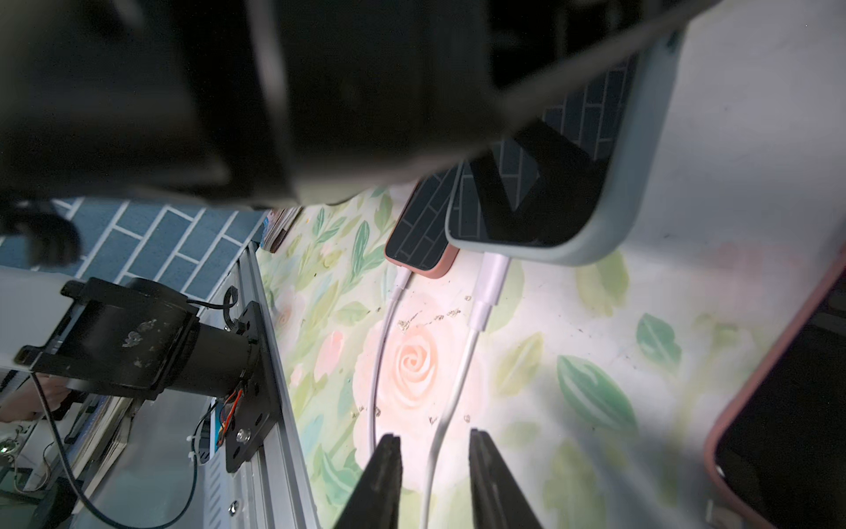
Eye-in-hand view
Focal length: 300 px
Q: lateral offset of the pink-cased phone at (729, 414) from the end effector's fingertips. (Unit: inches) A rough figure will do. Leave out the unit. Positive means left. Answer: -4
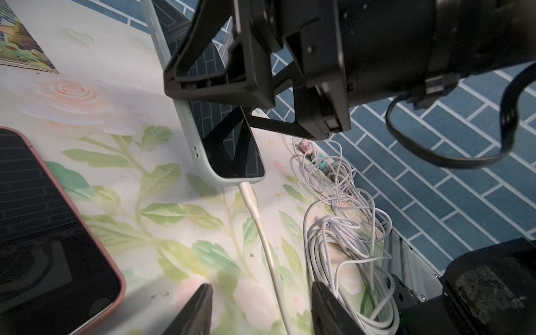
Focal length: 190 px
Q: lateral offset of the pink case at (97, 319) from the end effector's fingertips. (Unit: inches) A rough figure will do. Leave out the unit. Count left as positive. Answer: 3
